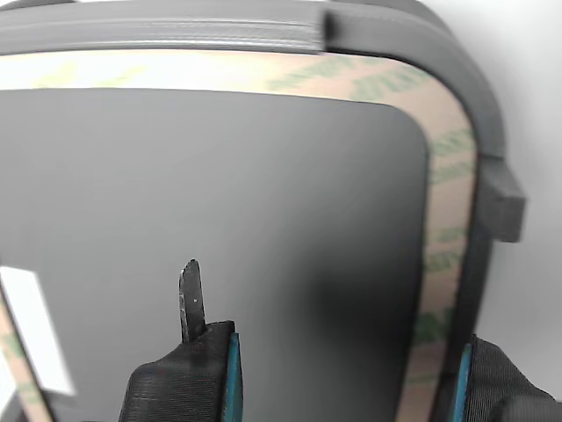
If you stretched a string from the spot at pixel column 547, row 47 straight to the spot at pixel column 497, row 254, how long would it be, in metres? The spot at pixel column 547, row 47 and the spot at pixel column 497, row 254 are 0.082 m apart.
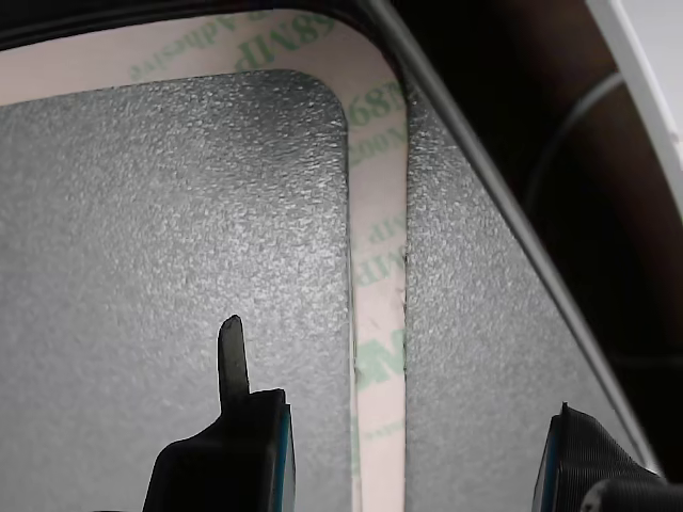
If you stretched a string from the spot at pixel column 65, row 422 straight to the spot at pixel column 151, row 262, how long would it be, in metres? The spot at pixel column 65, row 422 and the spot at pixel column 151, row 262 are 0.065 m apart.
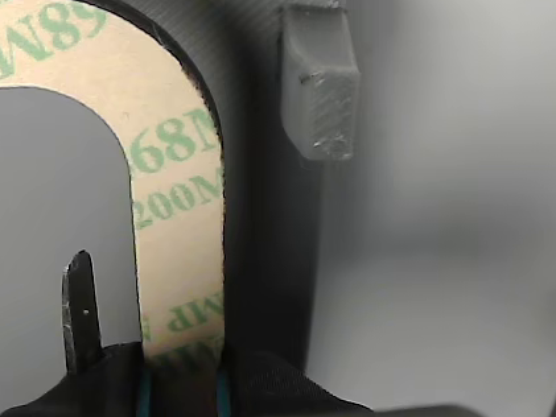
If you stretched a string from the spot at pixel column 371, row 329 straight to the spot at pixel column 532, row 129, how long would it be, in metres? The spot at pixel column 371, row 329 and the spot at pixel column 532, row 129 are 0.065 m apart.
